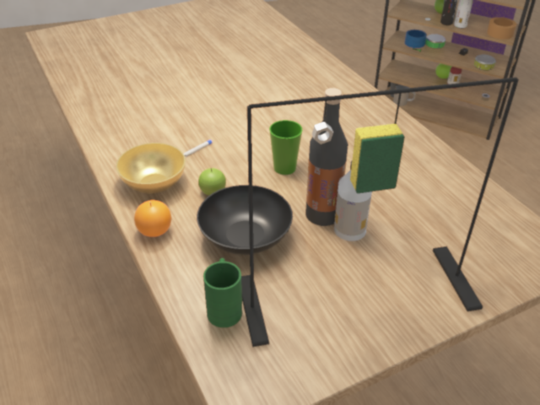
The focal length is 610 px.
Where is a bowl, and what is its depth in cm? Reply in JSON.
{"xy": [151, 167], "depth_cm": 142.7}
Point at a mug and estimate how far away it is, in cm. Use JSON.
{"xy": [224, 299], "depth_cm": 104.0}
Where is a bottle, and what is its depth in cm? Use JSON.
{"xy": [326, 167], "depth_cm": 119.3}
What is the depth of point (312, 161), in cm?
120.4
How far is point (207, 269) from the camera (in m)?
1.056
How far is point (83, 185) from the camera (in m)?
2.485
